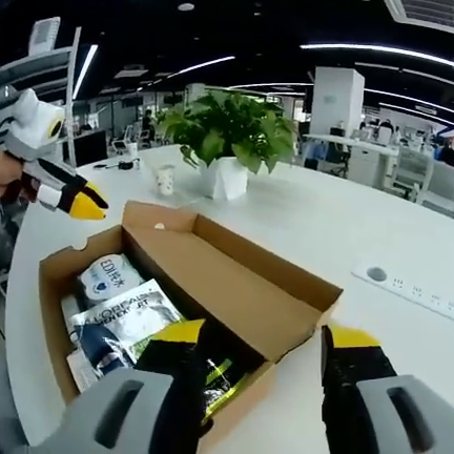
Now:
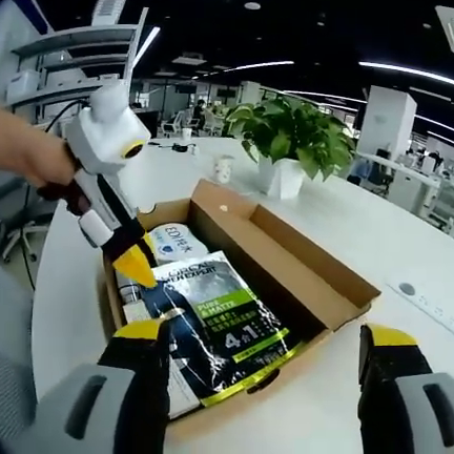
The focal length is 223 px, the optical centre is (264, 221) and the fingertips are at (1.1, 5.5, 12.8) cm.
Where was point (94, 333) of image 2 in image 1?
[51, 385]
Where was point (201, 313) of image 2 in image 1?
[135, 354]
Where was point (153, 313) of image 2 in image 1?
[93, 360]
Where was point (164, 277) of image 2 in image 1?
[97, 320]
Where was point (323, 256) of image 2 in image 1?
[272, 261]
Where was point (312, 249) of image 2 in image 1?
[260, 255]
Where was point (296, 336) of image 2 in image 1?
[240, 368]
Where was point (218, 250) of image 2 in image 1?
[150, 279]
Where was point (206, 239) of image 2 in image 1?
[141, 266]
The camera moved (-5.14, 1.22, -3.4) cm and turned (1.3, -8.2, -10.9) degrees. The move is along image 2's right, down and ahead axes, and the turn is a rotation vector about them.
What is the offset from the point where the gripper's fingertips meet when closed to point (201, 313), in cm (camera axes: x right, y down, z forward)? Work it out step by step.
Match in image 1: (135, 354)
Lens distortion: too large to triangulate
Depth by eye ≈ 19.1 cm
Right of the camera ≈ -6.0 cm
Down from the camera ≈ 8.6 cm
From the fingertips = (right, down, depth) - fingertips = (-6.0, 8.6, 19.1) - (1.1, 5.5, 12.8) = (-7.1, 3.1, 6.3) cm
Between the fingers? no
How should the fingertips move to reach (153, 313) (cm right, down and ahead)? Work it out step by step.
Match in image 1: (93, 360)
Lens distortion: too large to triangulate
Depth by eye ≈ 17.4 cm
Right of the camera ≈ -10.2 cm
Down from the camera ≈ 8.5 cm
From the fingertips = (right, down, depth) - fingertips = (-10.2, 8.5, 17.4) - (1.1, 5.5, 12.8) = (-11.3, 3.0, 4.6) cm
Between the fingers? no
